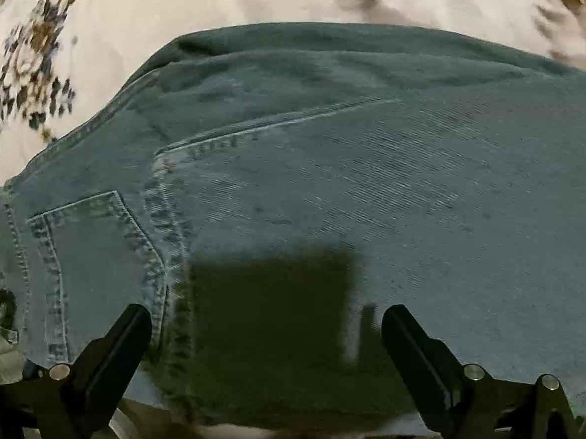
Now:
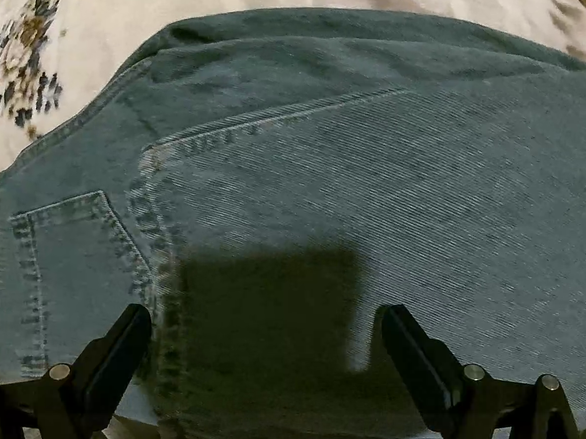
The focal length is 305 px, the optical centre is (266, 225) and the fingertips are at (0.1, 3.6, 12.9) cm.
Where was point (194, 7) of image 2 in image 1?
[197, 17]
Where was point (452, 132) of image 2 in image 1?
[431, 136]
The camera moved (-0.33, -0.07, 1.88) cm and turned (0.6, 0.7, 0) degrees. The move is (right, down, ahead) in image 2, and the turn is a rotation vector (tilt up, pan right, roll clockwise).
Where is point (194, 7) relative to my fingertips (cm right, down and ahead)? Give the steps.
In image 1: (197, 17)
Lens distortion: too large to triangulate
Estimated depth ≈ 17.2 cm
Right of the camera ≈ -5.2 cm
Down from the camera ≈ -15.6 cm
Offset = (right, down, depth) - fingertips = (-5.2, -15.6, 17.2) - (0.1, 3.6, 12.9) = (-5.3, -19.2, 4.3) cm
Between the fingers? no
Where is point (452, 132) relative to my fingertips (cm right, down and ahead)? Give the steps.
In image 1: (431, 136)
Lens distortion: too large to triangulate
Estimated depth ≈ 11.3 cm
Right of the camera ≈ 8.3 cm
Down from the camera ≈ -4.2 cm
Offset = (right, down, depth) - fingertips = (8.3, -4.2, 11.3) - (0.1, 3.6, 12.9) = (8.2, -7.8, -1.6) cm
Between the fingers? no
